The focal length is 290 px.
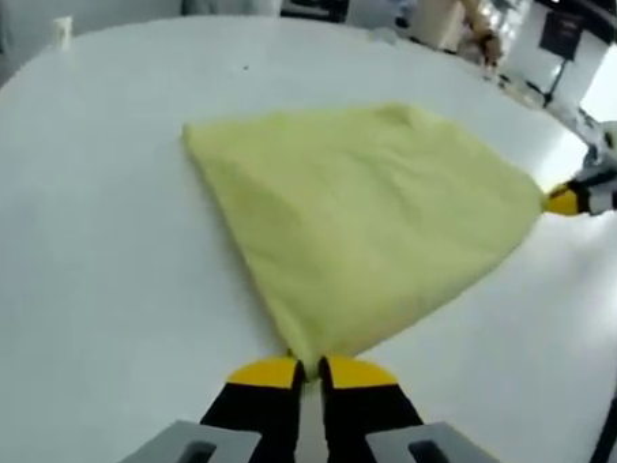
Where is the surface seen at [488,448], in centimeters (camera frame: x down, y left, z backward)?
(12.8, -10.5, -10.8)

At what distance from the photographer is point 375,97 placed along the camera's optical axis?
1.302 ft

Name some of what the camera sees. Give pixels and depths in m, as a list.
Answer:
- white worktop [71,256]: 0.137 m

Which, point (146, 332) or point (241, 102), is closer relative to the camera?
point (146, 332)

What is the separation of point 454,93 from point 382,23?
2080 millimetres

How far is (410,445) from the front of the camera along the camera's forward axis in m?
0.05

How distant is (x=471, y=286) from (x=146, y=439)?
0.736 ft

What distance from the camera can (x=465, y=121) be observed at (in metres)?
0.44

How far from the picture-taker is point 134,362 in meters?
0.11

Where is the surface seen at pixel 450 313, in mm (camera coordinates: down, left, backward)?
(54, -93, -169)

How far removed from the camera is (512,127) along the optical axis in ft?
1.84

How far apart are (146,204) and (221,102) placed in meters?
0.17

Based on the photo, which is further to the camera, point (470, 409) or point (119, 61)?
point (119, 61)

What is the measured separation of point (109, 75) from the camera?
12.53 inches

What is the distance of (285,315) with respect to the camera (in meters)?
0.14

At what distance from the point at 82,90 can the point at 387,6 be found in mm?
2640

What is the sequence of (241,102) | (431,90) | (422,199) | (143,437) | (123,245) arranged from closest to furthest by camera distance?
(143,437)
(123,245)
(422,199)
(241,102)
(431,90)

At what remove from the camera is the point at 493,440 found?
0.11m
